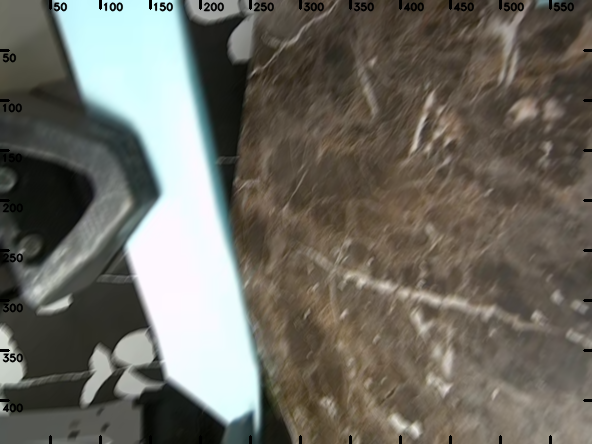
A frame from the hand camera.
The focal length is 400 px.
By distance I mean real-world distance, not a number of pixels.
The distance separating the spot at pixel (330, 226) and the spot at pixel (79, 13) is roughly 30.9 cm.
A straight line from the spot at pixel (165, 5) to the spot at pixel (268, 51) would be 52.2 cm long.
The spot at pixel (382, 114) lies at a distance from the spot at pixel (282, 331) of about 26.0 cm.
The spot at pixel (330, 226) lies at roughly 37.7 cm from the camera.
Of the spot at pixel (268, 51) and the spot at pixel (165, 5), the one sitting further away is the spot at pixel (268, 51).
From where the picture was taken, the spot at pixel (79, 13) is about 8.0 cm away.
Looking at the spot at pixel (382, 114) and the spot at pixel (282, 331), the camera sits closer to the spot at pixel (382, 114).
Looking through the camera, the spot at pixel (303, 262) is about 42.3 cm away.
